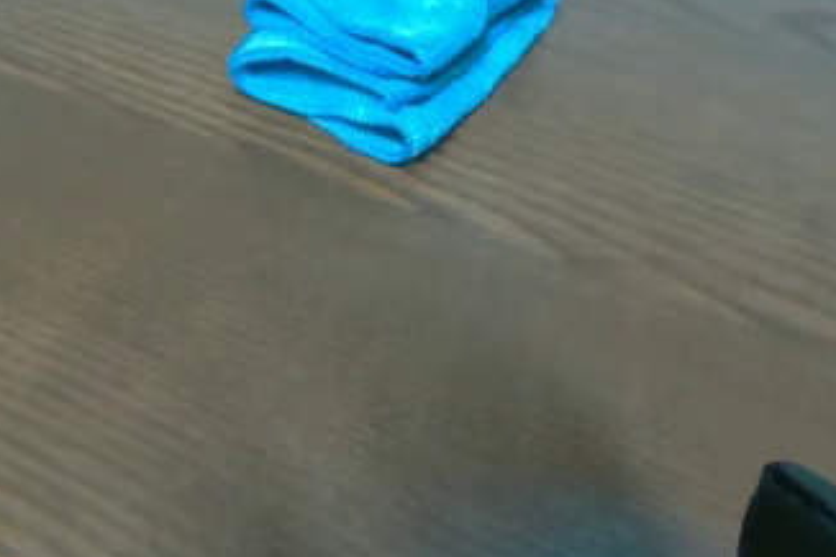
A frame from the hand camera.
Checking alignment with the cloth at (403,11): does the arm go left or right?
Right
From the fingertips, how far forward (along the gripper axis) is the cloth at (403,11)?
About 29.3 cm
